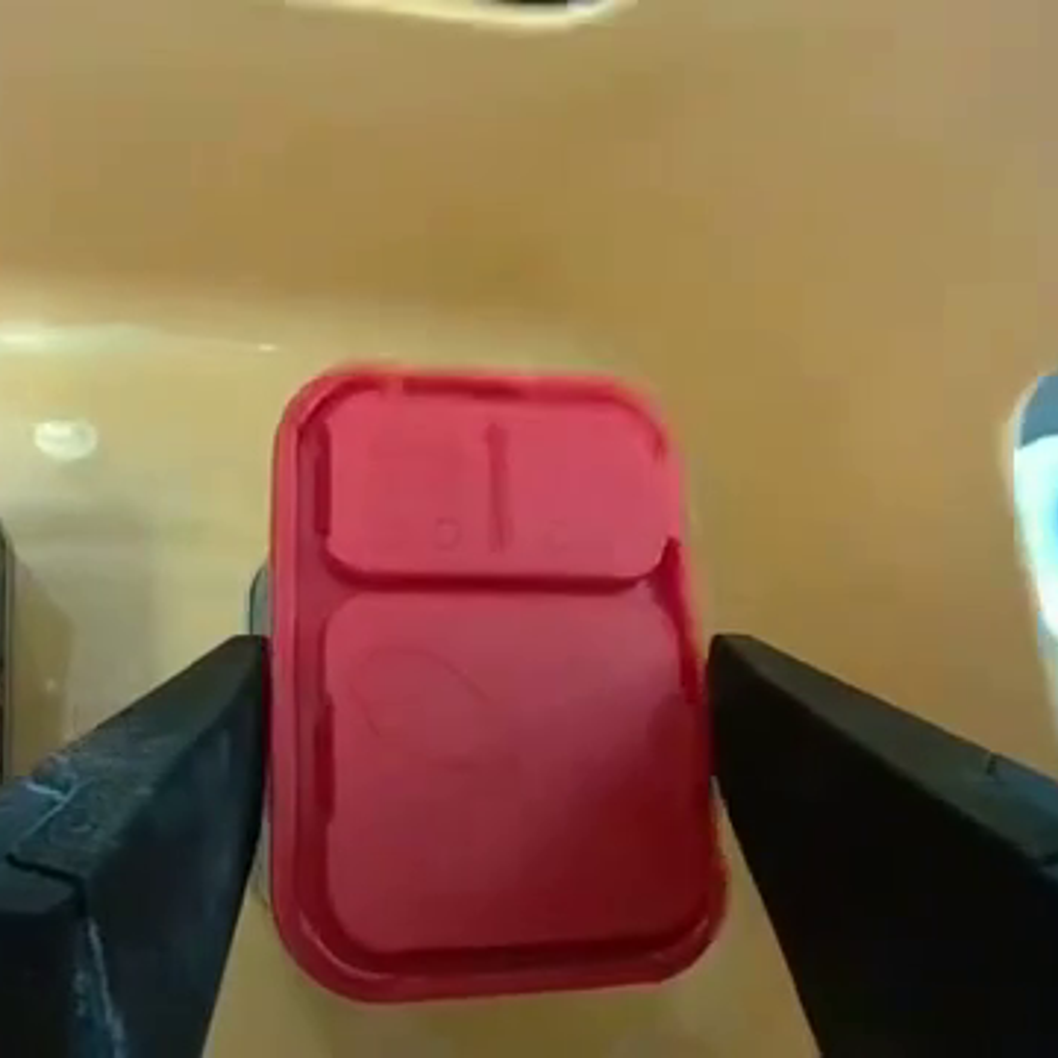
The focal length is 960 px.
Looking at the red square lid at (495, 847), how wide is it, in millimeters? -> Approximately 45 mm
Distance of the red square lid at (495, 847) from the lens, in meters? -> Approximately 0.092 m
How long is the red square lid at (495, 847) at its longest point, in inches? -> Approximately 2.5 in
